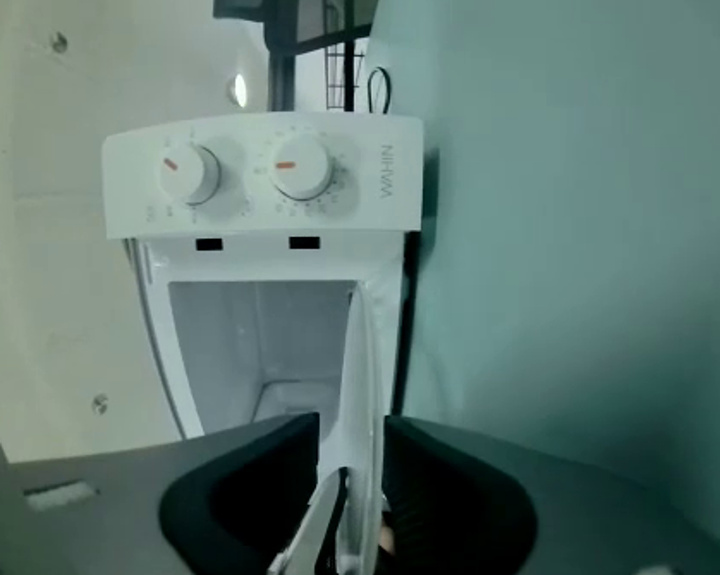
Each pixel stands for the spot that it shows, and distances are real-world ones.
how far is it pixel 523,359 to pixel 420,179
Around 12.6 cm
how far pixel 559,280 from pixel 270,217
Around 15.7 cm
I want to know how far pixel 559,280 is from the camera.
Around 7.9 cm
